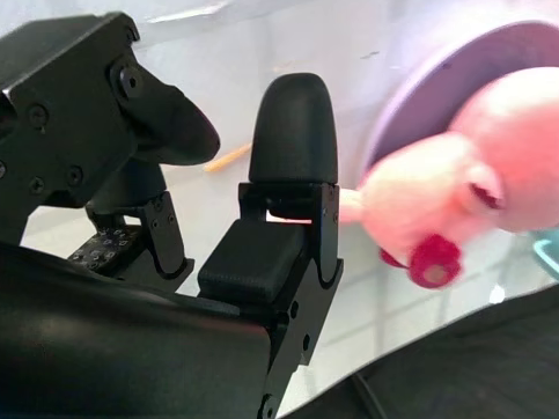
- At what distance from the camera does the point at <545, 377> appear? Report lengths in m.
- About 0.834 m from the camera.
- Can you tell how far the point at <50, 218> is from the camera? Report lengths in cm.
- It's about 26.0 cm away.
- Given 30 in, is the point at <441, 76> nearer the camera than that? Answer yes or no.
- yes
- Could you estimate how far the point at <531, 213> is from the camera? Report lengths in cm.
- I'd say 30.1 cm.
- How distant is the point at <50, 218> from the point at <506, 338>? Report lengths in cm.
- Around 89.2 cm, point to point.
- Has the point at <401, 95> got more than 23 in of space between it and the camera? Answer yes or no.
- no
